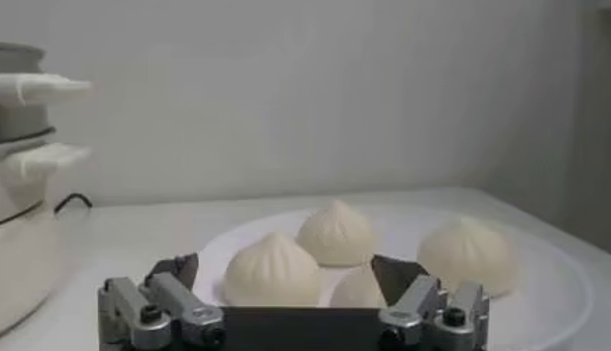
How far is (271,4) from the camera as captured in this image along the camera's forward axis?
0.659 meters

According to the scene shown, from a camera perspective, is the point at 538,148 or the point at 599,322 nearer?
the point at 599,322

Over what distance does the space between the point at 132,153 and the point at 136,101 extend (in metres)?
0.079

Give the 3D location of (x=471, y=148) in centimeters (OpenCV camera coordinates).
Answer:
(26.1, -4.3, 75.7)

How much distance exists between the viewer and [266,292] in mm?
334

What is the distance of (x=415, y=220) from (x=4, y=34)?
0.622m

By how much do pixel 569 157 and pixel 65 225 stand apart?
2.568 ft

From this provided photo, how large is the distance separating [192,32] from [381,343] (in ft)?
1.951

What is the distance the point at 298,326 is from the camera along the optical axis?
0.511ft

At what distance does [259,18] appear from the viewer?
660 mm

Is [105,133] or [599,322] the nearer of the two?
[599,322]

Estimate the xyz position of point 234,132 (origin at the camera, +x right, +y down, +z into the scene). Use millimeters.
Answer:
(-109, -66, 695)

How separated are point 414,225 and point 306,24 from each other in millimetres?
326

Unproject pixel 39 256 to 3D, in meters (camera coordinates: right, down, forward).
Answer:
(-0.217, 0.066, 0.361)

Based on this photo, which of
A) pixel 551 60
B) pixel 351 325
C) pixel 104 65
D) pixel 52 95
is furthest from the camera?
pixel 551 60

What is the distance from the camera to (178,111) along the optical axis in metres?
0.677

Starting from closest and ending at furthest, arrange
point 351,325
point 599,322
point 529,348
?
point 351,325, point 529,348, point 599,322

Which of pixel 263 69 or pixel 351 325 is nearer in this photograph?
pixel 351 325

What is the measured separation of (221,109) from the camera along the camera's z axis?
685 millimetres

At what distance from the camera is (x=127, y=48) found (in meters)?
0.646

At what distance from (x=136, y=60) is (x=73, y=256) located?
29.7cm

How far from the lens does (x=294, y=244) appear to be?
0.362m

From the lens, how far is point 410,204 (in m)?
0.677
